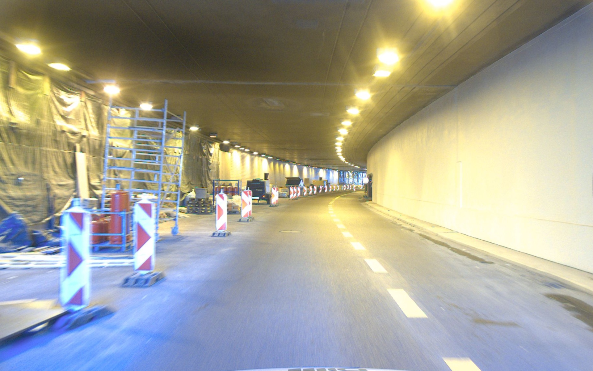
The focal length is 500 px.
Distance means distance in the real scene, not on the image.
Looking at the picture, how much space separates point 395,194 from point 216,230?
551 inches

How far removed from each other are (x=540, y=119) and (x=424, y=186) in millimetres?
10063

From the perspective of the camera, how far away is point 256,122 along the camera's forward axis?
25865 millimetres

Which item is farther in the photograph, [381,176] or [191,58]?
[381,176]

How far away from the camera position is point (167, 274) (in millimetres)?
8221

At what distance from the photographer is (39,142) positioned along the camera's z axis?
12996mm

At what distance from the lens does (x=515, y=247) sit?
11353 mm

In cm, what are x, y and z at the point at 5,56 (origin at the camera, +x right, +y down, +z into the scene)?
(-680, -275, 1146)

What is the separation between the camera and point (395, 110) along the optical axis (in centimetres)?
2061

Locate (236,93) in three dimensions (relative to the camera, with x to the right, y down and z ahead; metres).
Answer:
(-2.27, -2.95, 17.34)

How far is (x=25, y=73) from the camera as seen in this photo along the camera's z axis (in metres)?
12.4

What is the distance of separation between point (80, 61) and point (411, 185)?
1474 centimetres

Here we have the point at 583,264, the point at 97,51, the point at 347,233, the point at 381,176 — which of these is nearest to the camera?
the point at 583,264

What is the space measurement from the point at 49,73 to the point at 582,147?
13.0 meters

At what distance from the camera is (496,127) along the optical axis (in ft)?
40.9

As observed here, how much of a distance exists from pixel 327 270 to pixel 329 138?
25.0 metres

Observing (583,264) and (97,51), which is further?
(97,51)

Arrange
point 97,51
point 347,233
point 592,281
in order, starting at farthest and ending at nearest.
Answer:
point 347,233 > point 97,51 > point 592,281

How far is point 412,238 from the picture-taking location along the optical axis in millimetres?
14527

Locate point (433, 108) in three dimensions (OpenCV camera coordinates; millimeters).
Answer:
(4912, -2622, 18536)

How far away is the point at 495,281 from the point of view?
819 centimetres

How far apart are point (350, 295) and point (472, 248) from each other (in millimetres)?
6283

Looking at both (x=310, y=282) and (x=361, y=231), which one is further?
(x=361, y=231)
